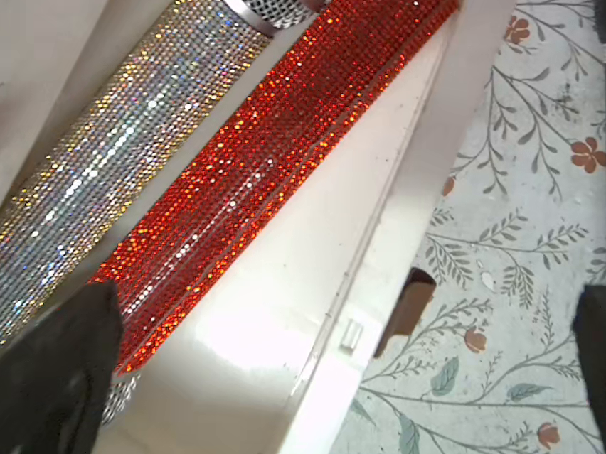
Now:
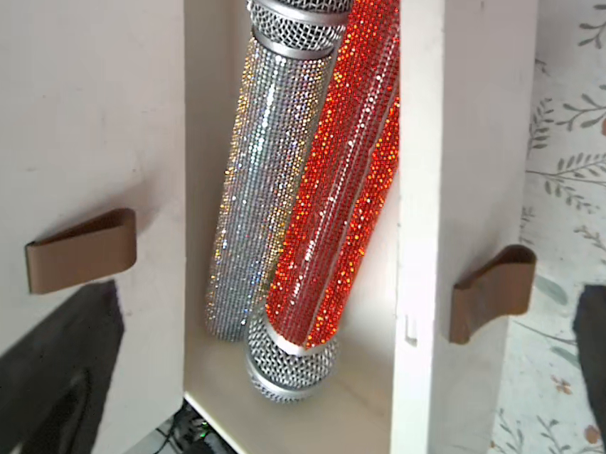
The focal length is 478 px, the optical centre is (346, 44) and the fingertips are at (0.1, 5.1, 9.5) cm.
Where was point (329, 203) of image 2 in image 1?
[240, 191]
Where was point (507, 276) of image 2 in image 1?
[413, 294]
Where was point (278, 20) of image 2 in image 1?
out of view
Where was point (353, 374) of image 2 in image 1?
[137, 416]
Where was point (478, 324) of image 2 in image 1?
[386, 342]
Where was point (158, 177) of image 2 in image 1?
[21, 105]
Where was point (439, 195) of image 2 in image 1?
[424, 200]
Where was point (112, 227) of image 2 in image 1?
out of view
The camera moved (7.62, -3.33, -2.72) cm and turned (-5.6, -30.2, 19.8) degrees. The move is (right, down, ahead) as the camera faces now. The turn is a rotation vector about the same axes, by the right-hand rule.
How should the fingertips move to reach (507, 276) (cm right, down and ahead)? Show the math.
Same point in image 1: (413, 294)
Lens distortion: small
Corrected for the turn = (413, 294) rotated by (5.6, 30.2, -19.8) degrees = (811, 207)
Shift in x = 811 − 507 = 304 px
Pixels from centre = 811 − 346 = 465 px
Depth = (focal length × move right − pixels from centre × move ahead) ÷ shift = (478 × 7.62 − 465 × (-2.72)) ÷ 304 = (3642.36 − (-1264.8)) ÷ 304 = 4907.16 ÷ 304 = 16.1 cm
Right of the camera ≈ 5.4 cm
Down from the camera ≈ 7.3 cm
Offset = (right, down, depth) − fingertips = (5.4, 7.3, 16.1) − (0.1, 5.1, 9.5) = (5.3, 2.2, 6.6) cm
Would closing now pinch that exact spot? no
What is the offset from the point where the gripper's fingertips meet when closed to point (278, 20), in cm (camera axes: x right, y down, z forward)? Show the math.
Same point in image 1: out of view, so can't triangulate
Estimated depth ≈ 19.4 cm
Right of the camera = (x − centre x) × depth ÷ focal length = (278 − 346) × 19.4 ÷ 478 = -2.8 cm
Down from the camera = (y − centre y) × depth ÷ focal length = (20 − 44) × 19.4 ÷ 478 = -1.0 cm
Offset = (right, down, depth) − fingertips = (-2.8, -1.0, 19.4) − (0.1, 5.1, 9.5) = (-2.9, -6.1, 9.9) cm
Would closing now pinch that exact spot? no
